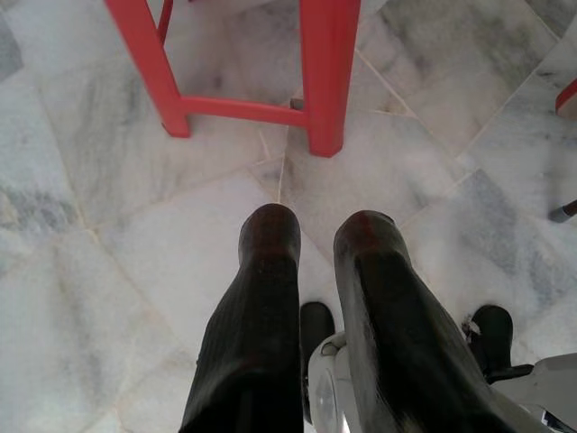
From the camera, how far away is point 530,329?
62.5 centimetres

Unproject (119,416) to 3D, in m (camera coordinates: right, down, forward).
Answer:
(-0.289, 0.336, 0.604)

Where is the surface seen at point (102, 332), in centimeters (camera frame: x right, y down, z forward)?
(-32.9, 20.3, 62.7)

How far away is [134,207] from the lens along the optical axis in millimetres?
663

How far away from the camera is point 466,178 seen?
2.201 ft

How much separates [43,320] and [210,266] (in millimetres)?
306

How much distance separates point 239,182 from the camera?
66.9 cm

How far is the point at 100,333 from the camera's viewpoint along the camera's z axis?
62.7 cm

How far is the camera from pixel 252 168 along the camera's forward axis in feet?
2.21

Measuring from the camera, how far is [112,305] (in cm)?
63.4

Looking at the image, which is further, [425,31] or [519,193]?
[425,31]

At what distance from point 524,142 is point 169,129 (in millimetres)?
662

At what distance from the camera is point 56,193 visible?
0.67 meters

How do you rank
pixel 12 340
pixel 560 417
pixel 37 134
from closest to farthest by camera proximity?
pixel 560 417 < pixel 12 340 < pixel 37 134

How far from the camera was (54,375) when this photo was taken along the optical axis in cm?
61.6

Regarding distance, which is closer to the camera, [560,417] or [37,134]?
[560,417]

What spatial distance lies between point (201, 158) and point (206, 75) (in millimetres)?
168

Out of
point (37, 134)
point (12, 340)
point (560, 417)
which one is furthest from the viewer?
point (37, 134)

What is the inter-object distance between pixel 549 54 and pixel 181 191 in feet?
2.51

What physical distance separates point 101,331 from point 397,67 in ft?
2.40

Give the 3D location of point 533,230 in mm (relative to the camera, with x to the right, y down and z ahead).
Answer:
(436, 27, 654)

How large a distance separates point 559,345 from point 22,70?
111.8 cm
